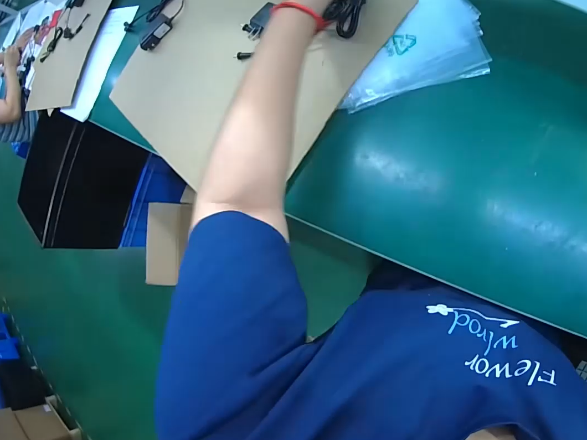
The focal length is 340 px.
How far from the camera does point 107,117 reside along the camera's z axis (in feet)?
2.074

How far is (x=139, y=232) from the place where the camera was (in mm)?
1269

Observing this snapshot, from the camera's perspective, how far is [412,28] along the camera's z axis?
0.354 meters

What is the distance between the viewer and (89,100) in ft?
2.200

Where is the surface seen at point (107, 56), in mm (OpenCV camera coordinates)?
(-460, -375, 658)

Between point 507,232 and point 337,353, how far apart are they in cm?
23.4

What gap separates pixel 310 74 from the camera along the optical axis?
1.342ft

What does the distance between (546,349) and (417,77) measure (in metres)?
0.323

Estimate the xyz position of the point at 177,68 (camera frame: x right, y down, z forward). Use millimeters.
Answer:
(-218, -265, 546)

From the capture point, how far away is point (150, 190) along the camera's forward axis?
125.3cm

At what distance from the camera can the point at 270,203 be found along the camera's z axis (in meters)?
0.310

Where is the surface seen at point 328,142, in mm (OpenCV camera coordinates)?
(41, -91, 394)

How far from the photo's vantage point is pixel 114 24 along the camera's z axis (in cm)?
66.1

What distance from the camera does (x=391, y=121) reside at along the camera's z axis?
0.364 meters

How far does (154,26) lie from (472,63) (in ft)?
1.864
